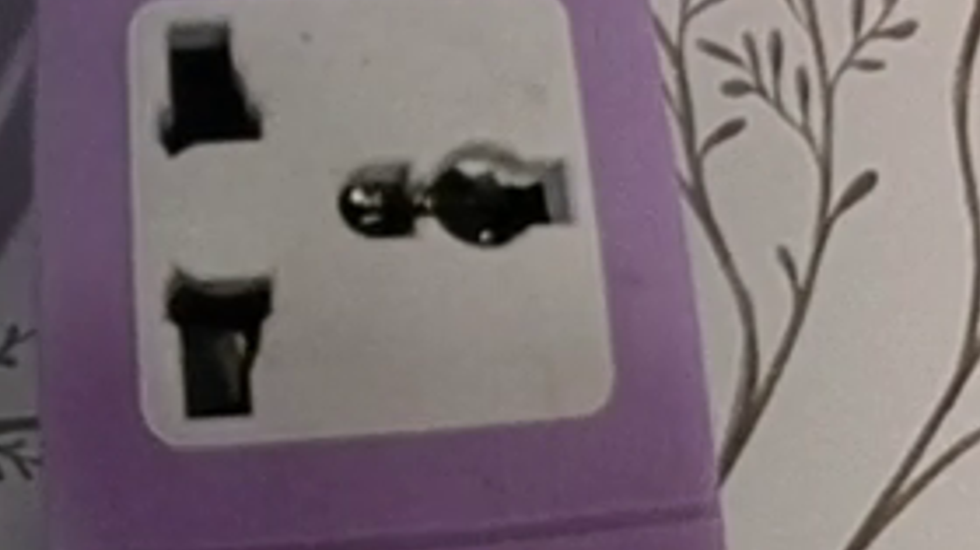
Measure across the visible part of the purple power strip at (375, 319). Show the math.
True size ≈ 4.7 cm
Edges: (43, 345), (692, 296)
Size in pixels = √((692 − 43)² + (345 − 296)²) = 651 px
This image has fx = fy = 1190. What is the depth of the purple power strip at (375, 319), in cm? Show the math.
Depth = focal length × true size / size in pixels = 1190 × 4.7 / 651 = 8.6 cm
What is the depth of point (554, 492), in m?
0.08
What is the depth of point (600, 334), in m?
0.09
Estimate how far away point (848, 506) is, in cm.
11.8
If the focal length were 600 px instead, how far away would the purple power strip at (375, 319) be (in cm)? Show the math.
Depth = focal length × true size / size in pixels = 600 × 4.7 / 651 = 4.3 cm
